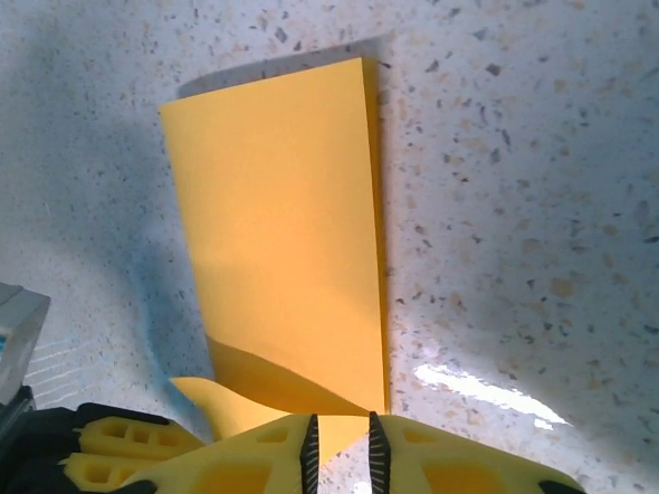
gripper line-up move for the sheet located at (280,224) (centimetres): left by 1.9, then up by 2.6
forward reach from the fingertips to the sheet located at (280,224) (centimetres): 6.0
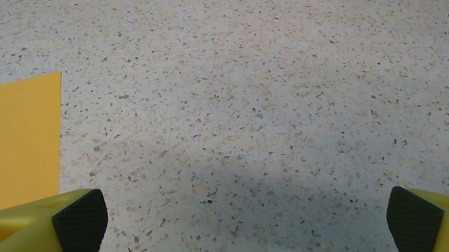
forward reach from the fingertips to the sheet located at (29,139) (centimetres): 9.2
